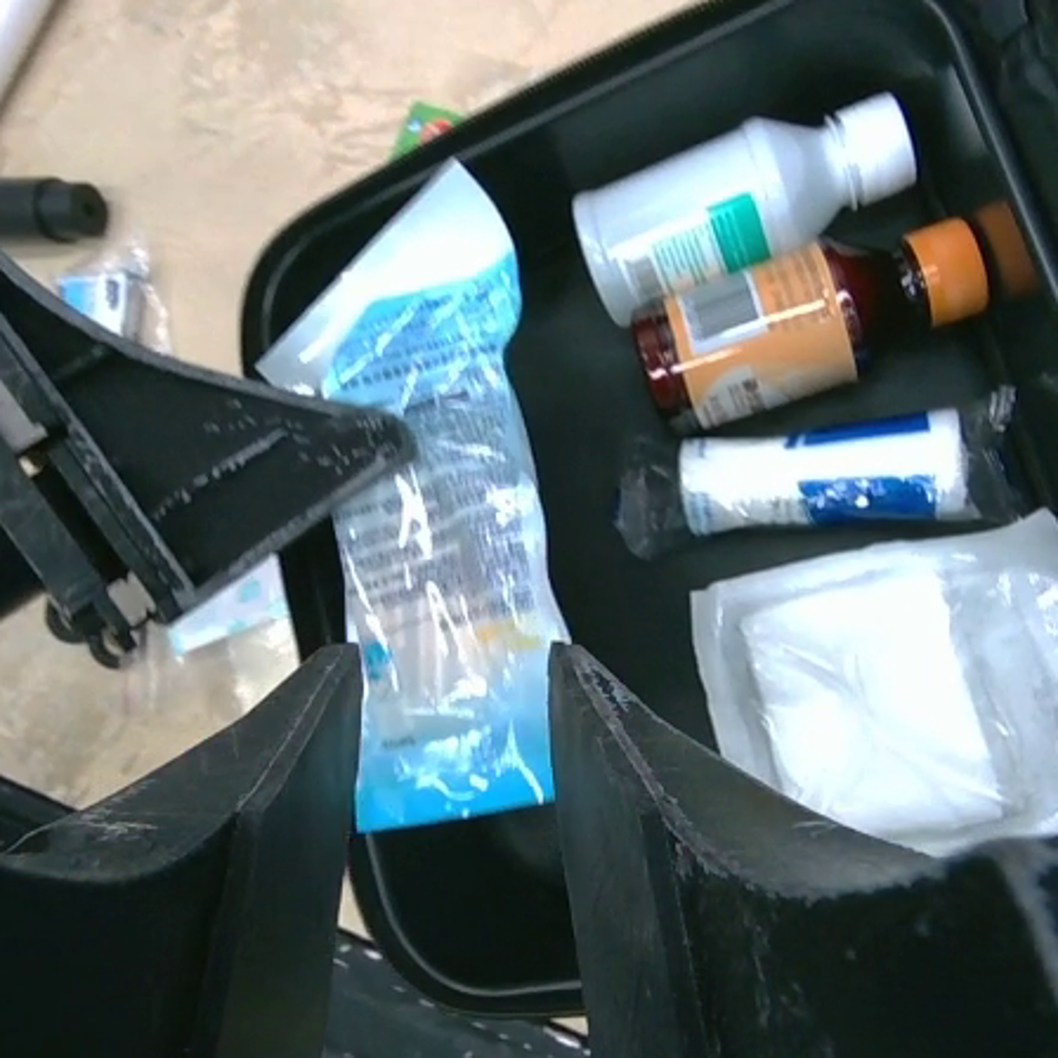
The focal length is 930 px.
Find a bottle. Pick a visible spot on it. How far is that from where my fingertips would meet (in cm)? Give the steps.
Where the fingertips would meet: at (449, 667), depth ≈ 14.9 cm
Bottle: at (730, 204), depth ≈ 28.0 cm
Forward = object depth - fingertip depth = 28.0 - 14.9 = 13.1 cm
Right of the fingertips ≈ 8.4 cm
Down from the fingertips ≈ -12.4 cm
Distance = √(forward² + right² + down²) = √(13.1² + 8.4² + (-12.4)²) = 19.9 cm
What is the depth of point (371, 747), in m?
0.255
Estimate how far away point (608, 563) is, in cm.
33.2
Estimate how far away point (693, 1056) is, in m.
0.066
